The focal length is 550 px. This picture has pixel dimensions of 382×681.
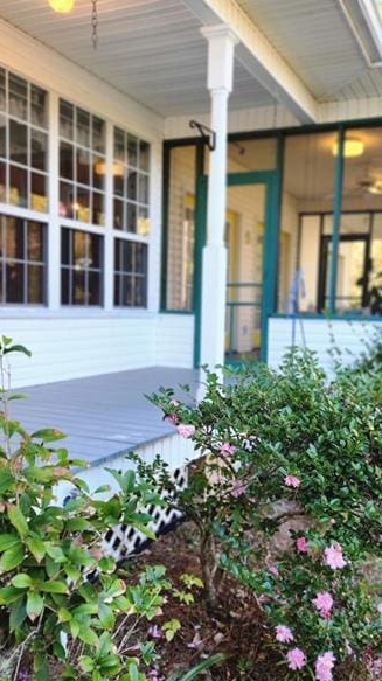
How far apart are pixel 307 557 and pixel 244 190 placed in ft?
22.6

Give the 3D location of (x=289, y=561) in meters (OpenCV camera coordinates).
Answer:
(0.39, 0.87, 2.13)

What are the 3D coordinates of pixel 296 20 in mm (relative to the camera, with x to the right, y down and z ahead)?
(810, -2458, 4257)

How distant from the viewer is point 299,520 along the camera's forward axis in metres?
3.54

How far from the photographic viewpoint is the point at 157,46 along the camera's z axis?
184 inches

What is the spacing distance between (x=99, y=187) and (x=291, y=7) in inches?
95.0

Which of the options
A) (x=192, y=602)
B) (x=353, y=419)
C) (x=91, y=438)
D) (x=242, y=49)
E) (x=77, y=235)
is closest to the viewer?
(x=353, y=419)

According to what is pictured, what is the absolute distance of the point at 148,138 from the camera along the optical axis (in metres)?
6.33

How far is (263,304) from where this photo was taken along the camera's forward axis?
6.30 meters

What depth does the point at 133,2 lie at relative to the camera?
3995 mm

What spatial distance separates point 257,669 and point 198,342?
4479mm

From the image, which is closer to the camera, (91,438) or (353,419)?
(353,419)

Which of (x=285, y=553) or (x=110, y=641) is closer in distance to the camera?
(x=110, y=641)

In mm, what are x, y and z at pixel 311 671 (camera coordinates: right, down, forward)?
(446, 1224, 1987)

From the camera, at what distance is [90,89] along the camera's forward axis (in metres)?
5.32

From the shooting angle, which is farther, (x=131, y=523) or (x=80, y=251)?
(x=80, y=251)

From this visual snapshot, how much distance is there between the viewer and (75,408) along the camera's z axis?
3.84m

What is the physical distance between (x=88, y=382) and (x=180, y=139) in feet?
10.5

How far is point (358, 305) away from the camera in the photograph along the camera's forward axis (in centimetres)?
1035

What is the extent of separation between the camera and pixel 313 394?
2.15 m

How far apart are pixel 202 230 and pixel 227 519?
15.8 ft

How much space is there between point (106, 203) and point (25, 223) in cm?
119

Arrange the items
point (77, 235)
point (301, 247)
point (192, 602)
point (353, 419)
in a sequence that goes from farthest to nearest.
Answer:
1. point (301, 247)
2. point (77, 235)
3. point (192, 602)
4. point (353, 419)
